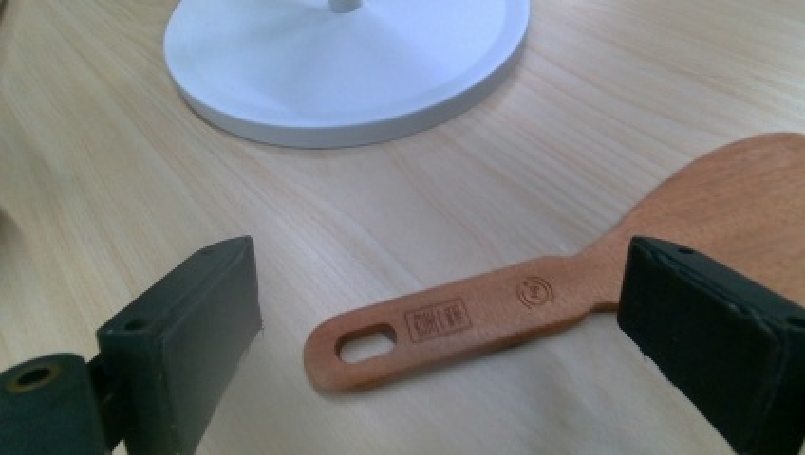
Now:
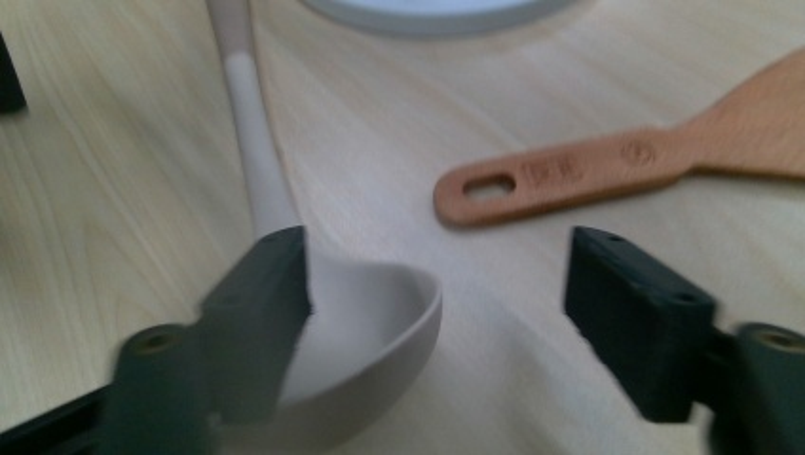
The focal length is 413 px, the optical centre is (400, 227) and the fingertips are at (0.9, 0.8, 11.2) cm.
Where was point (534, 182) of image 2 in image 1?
[417, 335]
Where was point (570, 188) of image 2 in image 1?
[457, 340]
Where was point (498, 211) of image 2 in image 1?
[374, 374]
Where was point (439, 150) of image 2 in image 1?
[320, 289]
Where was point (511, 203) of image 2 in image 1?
[390, 363]
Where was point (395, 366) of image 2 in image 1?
out of view
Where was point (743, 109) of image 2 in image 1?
[646, 228]
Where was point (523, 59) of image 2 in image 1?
[418, 170]
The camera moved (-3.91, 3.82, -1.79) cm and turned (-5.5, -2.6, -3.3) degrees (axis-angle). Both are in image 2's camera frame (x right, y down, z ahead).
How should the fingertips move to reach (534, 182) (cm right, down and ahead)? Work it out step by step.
Same point in image 1: (417, 335)
Lens distortion: small
With the camera's turn undone = (417, 335) rotated by (5.5, 2.6, 3.3) degrees = (430, 295)
Disparity in y = 295 - 182 = 113 px
Pixels from centre = 295 - 227 = 68 px
Depth = (focal length * move down - pixels from centre * move ahead) / disparity = (413 * 3.82 - 68 * (-1.79)) / 113 = (1577.66 - (-121.72)) / 113 = 1699.38 / 113 = 15.0 cm
Right of the camera = (x - centre x) * depth / focal length = (534 - 400) * 15.0 / 413 = 4.9 cm
Down from the camera = (y - centre y) * depth / focal length = (182 - 227) * 15.0 / 413 = -1.6 cm
From the fingertips = (right, down, depth) - fingertips = (4.9, -1.6, 15.0) - (0.9, 0.8, 11.2) = (4.0, -2.4, 3.8) cm
Between the fingers? no
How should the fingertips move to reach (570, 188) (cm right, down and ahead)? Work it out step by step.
Same point in image 1: (457, 340)
Lens distortion: small
With the camera's turn undone = (457, 340) rotated by (5.5, 2.6, 3.3) degrees = (469, 303)
Disparity in y = 303 - 188 = 115 px
Pixels from centre = 303 - 227 = 76 px
Depth = (focal length * move down - pixels from centre * move ahead) / disparity = (413 * 3.82 - 76 * (-1.79)) / 115 = (1577.66 - (-136.04)) / 115 = 1713.7 / 115 = 14.9 cm
Right of the camera = (x - centre x) * depth / focal length = (570 - 400) * 14.9 / 413 = 6.1 cm
Down from the camera = (y - centre y) * depth / focal length = (188 - 227) * 14.9 / 413 = -1.4 cm
From the fingertips = (right, down, depth) - fingertips = (6.1, -1.4, 14.9) - (0.9, 0.8, 11.2) = (5.2, -2.2, 3.7) cm
Between the fingers? no
